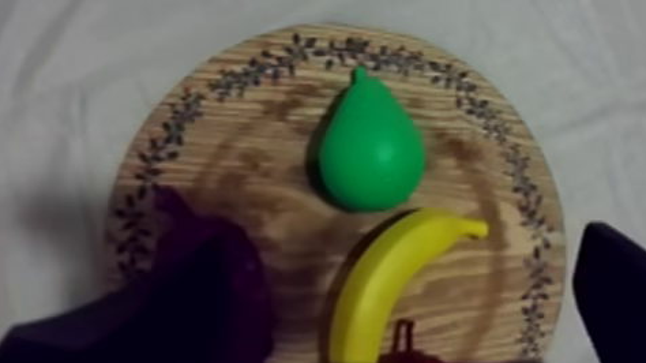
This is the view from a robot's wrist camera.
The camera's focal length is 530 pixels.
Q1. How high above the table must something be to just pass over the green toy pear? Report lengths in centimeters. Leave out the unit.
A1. 6.0

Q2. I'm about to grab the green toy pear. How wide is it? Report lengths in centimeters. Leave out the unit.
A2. 6.5

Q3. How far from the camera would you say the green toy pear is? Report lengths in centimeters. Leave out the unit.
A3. 31.3

